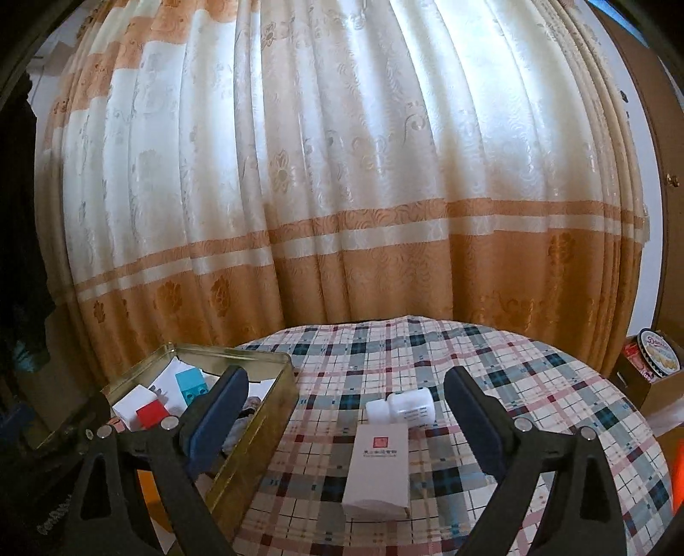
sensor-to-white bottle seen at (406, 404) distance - 0.199m
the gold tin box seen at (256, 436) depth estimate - 0.172m
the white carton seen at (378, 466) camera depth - 0.151m
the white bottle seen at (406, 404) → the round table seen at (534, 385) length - 0.146m
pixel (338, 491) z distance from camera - 0.157m
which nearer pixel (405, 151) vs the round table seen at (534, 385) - the round table seen at (534, 385)
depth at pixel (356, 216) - 0.424m
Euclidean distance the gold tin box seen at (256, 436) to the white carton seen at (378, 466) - 0.094m
